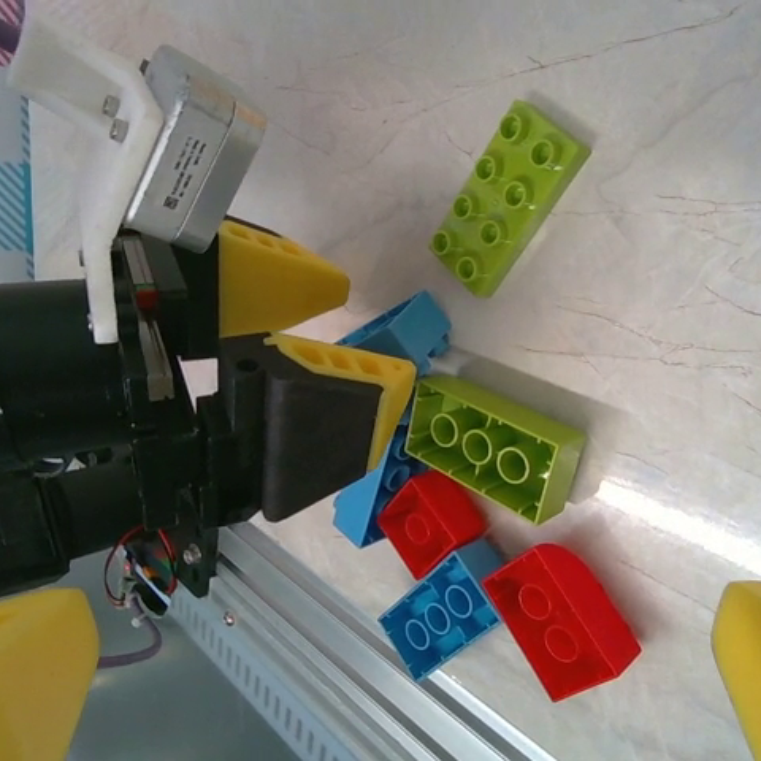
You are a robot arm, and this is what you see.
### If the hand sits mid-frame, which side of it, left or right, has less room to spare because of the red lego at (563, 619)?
right

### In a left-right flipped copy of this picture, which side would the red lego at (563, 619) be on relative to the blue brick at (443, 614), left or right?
left

